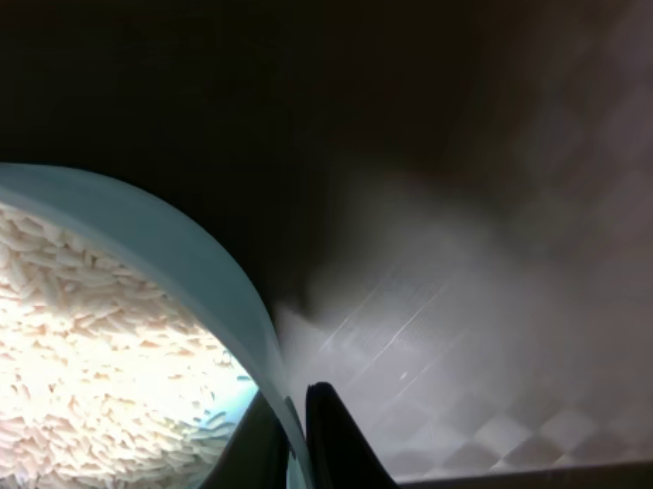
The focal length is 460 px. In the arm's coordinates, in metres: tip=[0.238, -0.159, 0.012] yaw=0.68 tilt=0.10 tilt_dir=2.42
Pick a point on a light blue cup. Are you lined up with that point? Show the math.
Light blue cup: at (88, 202)
Going straight down, the gripper lands at: (294, 347)
Offset right in the picture ≈ -0.037 m
Offset up in the picture ≈ 0.043 m
Picture right, in the arm's axes = (cos(yaw), sin(yaw)) = (cos(0.68), sin(0.68)) = (0.778, 0.629)
Picture up, in the arm's axes = (-sin(yaw), cos(yaw)) = (-0.629, 0.778)
Move = offset right * picture right + offset up * picture up = -0.037 * (0.778, 0.629) + 0.043 * (-0.629, 0.778) = (-0.056, 0.010) m
Target = tip + move = (0.238, -0.159) + (-0.056, 0.010) = (0.182, -0.149) m
Distance to move = sqrt((-0.056)^2 + 0.010^2) = 0.057 m
Lined up (within 0.02 m)? 0.057 >= 0.02, so no
